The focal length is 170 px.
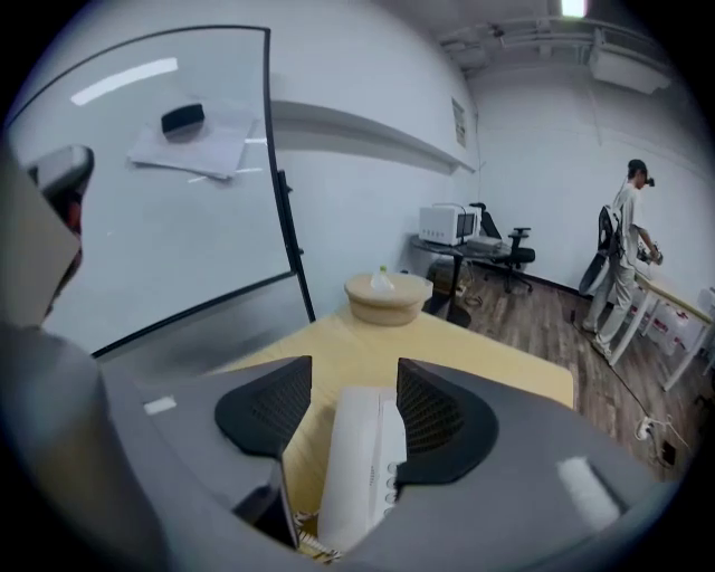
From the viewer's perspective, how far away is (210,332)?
0.62 metres

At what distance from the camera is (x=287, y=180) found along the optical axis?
2.256ft

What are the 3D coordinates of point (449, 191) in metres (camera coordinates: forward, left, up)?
(1.669, -1.055, 1.039)

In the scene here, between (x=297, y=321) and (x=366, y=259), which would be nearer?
(x=297, y=321)

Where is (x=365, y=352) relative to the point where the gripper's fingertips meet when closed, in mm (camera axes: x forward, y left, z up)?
(245, -25, -100)

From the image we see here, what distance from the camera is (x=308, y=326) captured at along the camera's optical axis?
0.45 meters

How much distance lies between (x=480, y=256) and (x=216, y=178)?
4.000ft

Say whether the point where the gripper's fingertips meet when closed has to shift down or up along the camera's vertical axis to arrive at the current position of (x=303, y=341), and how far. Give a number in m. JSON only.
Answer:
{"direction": "down", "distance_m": 0.095}

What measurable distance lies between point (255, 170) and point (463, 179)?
2389 millimetres

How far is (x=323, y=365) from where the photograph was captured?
328 millimetres

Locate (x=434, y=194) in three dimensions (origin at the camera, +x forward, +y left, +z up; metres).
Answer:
(1.478, -0.752, 0.858)

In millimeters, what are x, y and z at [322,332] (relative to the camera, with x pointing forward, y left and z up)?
(422, 91, -130)

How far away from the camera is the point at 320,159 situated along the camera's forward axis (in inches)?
29.57

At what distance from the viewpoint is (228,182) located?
343mm

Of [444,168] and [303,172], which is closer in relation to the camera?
[303,172]

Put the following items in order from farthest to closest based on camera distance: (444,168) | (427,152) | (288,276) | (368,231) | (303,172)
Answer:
(444,168) > (427,152) > (368,231) > (303,172) > (288,276)

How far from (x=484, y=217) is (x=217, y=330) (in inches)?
113.94

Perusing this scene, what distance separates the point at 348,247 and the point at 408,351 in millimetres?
779

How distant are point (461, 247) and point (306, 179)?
1.01 m

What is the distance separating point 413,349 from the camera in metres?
0.34

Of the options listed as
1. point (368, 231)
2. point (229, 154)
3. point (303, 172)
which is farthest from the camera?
point (368, 231)

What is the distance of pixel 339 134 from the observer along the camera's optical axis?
0.77m

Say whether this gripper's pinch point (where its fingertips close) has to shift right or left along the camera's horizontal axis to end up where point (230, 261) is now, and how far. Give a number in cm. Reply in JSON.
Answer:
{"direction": "left", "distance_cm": 35.0}

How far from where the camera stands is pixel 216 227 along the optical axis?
1.181 feet

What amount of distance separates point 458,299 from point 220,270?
1842 mm

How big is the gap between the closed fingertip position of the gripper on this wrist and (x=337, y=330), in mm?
329

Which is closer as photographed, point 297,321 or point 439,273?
point 297,321
